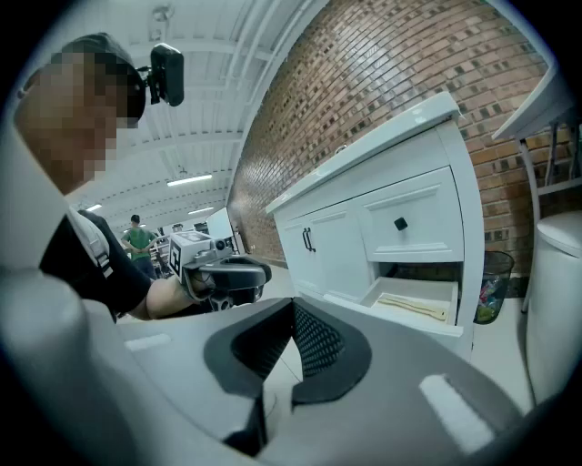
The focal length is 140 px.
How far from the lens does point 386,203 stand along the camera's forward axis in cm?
33.6

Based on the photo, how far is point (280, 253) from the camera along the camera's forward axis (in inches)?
91.13

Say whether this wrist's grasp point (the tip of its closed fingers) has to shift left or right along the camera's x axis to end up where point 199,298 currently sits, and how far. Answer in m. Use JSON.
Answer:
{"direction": "left", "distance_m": 0.137}

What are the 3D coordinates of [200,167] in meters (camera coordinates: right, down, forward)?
(-2.605, -1.823, 3.291)

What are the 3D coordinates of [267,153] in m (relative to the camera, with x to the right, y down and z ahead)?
(-0.346, -1.114, 1.806)

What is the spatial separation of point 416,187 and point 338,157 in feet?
0.78

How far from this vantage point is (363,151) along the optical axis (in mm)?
319

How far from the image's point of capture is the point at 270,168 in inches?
72.29

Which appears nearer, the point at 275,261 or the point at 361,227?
the point at 361,227

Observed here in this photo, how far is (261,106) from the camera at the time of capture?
1.62 metres

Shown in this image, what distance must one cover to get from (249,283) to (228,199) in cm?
512.5

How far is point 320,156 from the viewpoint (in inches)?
41.70

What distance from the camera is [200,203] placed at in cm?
438.6

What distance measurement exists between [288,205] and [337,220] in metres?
0.35

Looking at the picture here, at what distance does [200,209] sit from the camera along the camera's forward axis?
454.6 cm

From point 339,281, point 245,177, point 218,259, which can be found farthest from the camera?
point 245,177

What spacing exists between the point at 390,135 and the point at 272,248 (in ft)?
8.09

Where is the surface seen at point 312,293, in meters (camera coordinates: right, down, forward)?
(0.126, 0.387, 0.802)

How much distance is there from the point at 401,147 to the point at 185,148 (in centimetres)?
385.2

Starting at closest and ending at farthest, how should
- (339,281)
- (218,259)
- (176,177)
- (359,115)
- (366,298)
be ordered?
(218,259), (366,298), (339,281), (359,115), (176,177)

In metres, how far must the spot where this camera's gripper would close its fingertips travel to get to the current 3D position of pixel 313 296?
0.80

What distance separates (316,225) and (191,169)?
438.0 centimetres

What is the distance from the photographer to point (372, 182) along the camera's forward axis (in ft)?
1.18

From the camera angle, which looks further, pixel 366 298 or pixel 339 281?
pixel 339 281

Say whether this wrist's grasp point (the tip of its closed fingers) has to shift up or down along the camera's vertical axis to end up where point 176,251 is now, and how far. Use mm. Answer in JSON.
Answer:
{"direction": "up", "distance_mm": 21}

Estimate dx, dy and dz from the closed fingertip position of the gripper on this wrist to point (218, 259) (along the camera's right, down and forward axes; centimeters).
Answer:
(-11.8, -0.4, 10.9)

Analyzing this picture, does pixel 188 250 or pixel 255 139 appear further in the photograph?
pixel 255 139
